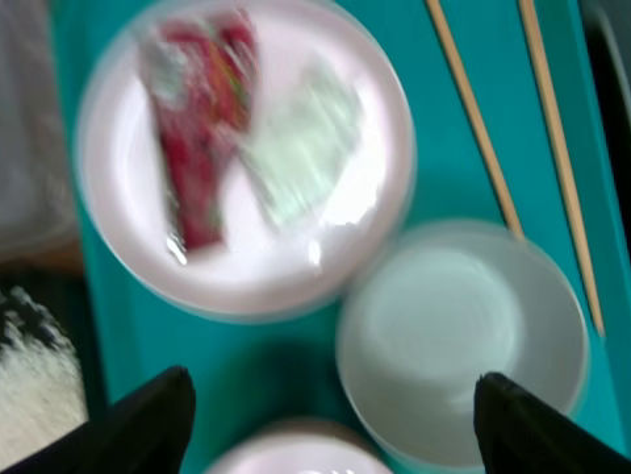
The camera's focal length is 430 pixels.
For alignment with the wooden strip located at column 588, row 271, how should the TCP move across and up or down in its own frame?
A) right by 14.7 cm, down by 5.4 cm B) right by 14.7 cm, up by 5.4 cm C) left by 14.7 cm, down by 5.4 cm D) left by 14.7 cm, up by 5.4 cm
A)
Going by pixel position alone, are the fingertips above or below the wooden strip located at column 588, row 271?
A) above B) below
B)
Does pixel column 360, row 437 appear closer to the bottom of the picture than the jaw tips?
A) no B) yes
B)
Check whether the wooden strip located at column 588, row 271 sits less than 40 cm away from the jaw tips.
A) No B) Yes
B)
